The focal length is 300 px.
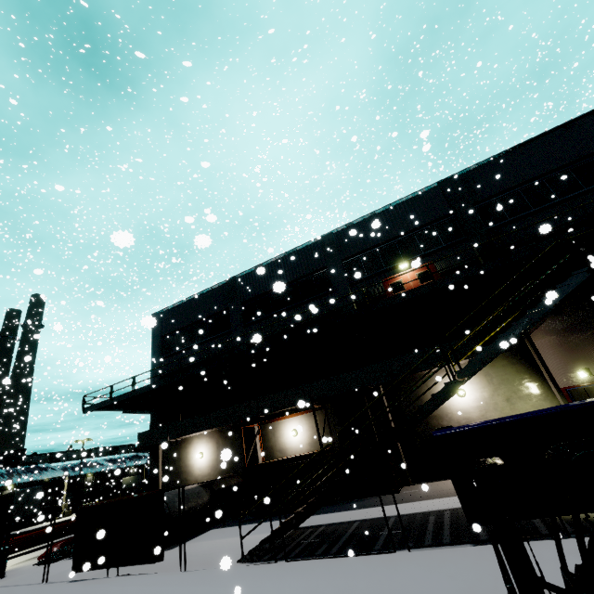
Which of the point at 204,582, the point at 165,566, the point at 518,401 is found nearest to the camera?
the point at 204,582

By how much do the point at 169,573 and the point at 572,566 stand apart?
976 cm

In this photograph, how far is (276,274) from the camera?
2148cm

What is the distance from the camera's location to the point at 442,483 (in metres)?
12.9

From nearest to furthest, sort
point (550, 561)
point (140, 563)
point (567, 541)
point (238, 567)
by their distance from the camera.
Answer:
point (550, 561), point (567, 541), point (238, 567), point (140, 563)

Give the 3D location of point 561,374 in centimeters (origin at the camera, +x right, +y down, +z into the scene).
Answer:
(1062, 310, 1190)

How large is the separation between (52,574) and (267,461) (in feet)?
32.0

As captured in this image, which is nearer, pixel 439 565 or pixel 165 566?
pixel 439 565

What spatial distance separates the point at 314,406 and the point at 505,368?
30.3 ft

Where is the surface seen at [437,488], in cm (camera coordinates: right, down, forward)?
(575, 784, 1215)

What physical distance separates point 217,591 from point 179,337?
1908 centimetres

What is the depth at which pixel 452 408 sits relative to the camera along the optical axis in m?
14.2

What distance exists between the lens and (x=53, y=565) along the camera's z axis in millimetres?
13859

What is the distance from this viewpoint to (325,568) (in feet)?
21.8

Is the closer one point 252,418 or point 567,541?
point 567,541

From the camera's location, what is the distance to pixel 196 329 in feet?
76.4

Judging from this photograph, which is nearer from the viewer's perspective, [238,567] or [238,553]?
[238,567]

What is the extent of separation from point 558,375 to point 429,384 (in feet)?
16.7

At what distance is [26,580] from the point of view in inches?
481

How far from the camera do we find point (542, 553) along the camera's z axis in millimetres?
5250

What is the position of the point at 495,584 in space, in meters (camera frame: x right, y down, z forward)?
(3.13, 4.53, 4.69)

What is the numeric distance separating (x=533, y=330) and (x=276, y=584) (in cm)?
1325

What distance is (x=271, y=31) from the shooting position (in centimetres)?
722
